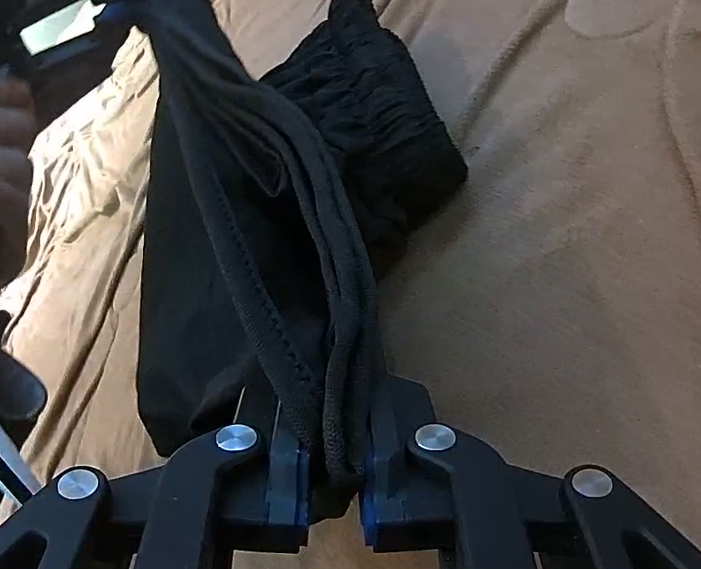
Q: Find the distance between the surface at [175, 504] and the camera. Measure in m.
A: It's 0.069 m away.
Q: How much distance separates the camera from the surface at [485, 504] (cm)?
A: About 7.0 cm from the camera.
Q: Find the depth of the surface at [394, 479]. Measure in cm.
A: Looks like 8.2 cm.
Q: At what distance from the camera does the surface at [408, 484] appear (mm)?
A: 82 mm, roughly.
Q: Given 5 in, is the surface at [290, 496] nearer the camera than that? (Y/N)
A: Y
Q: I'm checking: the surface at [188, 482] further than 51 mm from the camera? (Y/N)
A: Y
